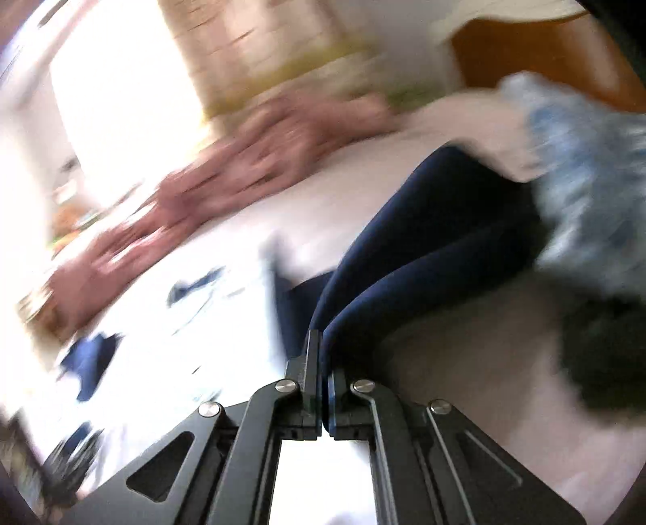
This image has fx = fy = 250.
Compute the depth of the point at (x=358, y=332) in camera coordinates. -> Approx. 0.125 m.
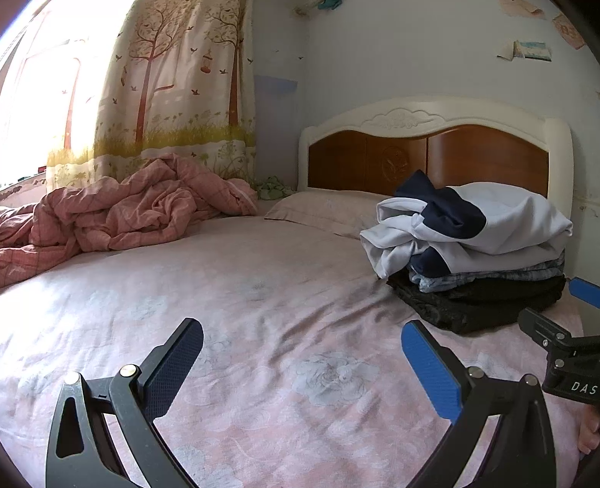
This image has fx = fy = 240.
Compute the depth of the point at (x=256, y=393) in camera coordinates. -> Approx. 0.161 m.
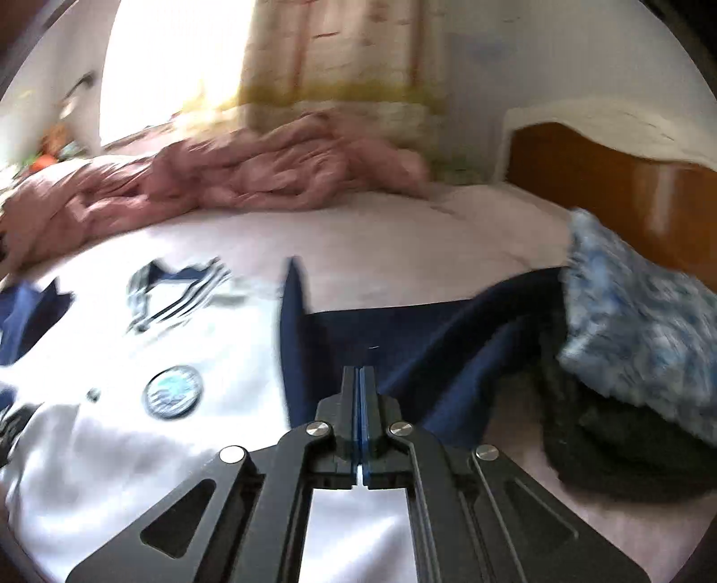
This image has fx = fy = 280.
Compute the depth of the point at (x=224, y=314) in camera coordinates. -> Approx. 0.279 m.
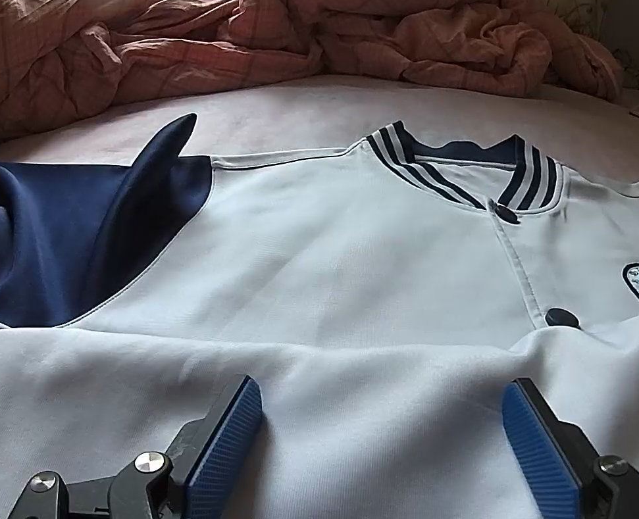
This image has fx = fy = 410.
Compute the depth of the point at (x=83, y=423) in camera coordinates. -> Approx. 0.115 m.
